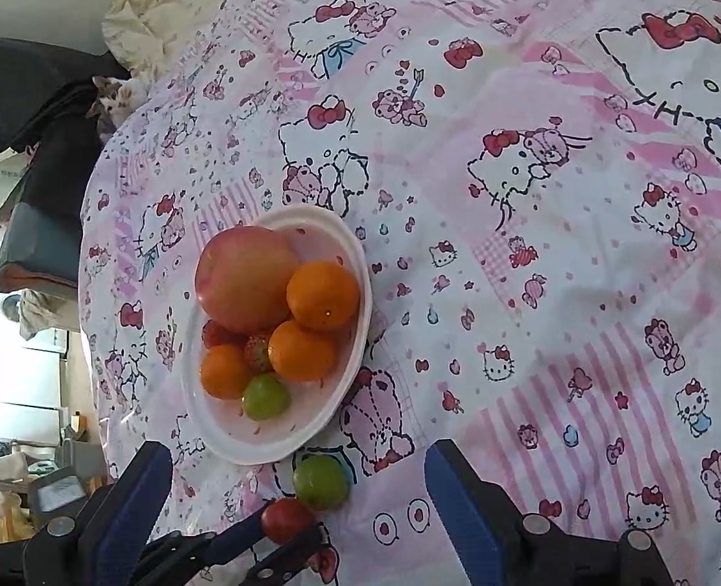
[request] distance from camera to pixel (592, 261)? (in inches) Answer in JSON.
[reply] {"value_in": 6.4}
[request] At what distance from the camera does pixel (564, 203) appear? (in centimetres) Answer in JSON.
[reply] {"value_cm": 18.1}
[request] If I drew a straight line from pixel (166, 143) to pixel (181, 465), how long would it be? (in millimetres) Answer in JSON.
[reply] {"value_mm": 466}
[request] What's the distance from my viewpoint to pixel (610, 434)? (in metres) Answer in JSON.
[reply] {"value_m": 0.140}
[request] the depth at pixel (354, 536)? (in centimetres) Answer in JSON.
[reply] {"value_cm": 19.8}
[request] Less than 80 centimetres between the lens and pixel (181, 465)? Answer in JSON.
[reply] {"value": true}
